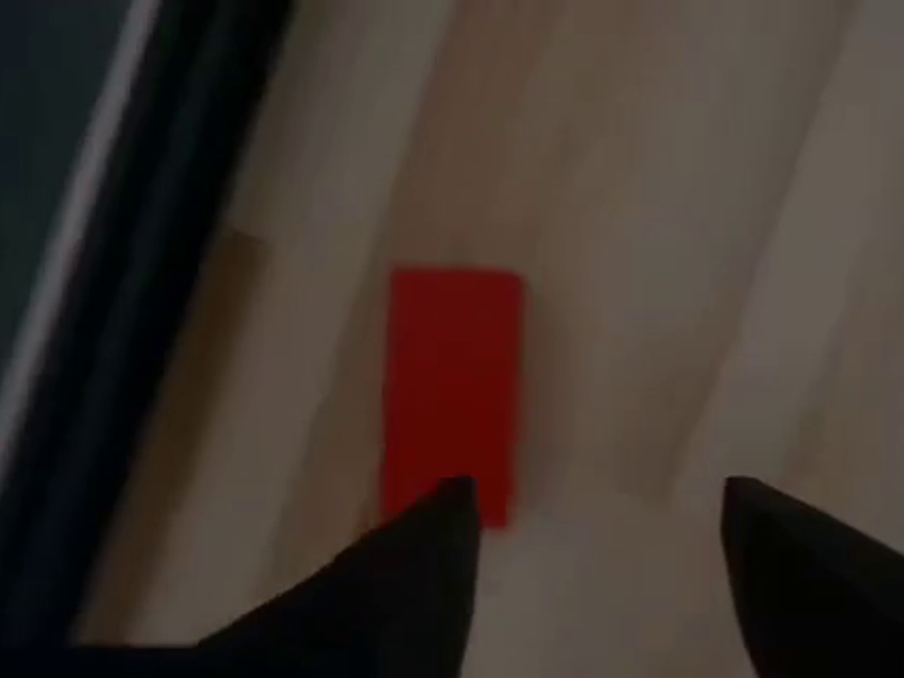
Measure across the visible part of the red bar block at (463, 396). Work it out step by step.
Actual size ≈ 3.1 cm
Edges: (384, 392), (519, 399)
Size in the image = √((519 - 384)² + (399 - 392)²) = 135 px
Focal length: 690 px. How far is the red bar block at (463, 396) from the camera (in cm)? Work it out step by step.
Distance = focal length × actual size / size in the image = 690 × 3.1 / 135 = 15.8 cm
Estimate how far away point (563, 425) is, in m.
0.171
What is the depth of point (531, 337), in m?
0.171
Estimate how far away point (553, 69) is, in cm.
16.8
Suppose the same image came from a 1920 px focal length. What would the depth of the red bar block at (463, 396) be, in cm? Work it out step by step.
Distance = focal length × actual size / size in the image = 1920 × 3.1 / 135 = 44.1 cm
